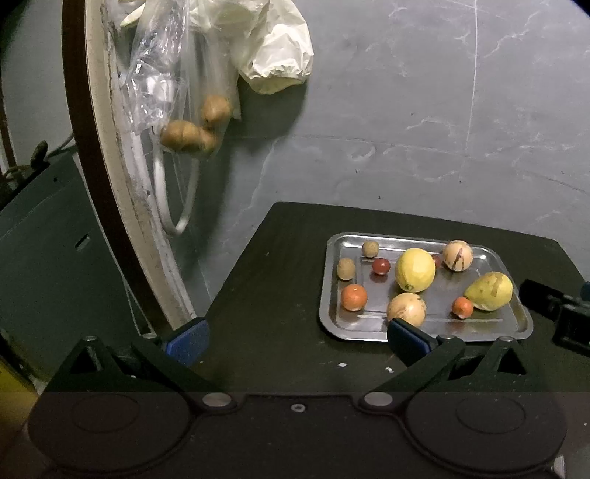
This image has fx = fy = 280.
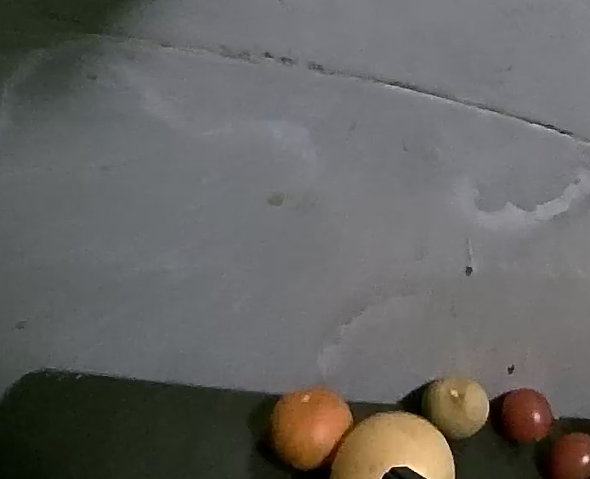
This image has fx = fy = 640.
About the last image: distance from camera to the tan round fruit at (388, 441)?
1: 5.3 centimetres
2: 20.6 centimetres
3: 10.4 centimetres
2
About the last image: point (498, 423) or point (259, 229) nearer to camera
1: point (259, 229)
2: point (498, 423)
1
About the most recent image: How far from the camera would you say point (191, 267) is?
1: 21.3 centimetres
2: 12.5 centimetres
1
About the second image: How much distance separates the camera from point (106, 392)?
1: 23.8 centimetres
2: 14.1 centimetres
1
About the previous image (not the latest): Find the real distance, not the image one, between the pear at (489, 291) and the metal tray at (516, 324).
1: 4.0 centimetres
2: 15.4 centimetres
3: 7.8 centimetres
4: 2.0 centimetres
3
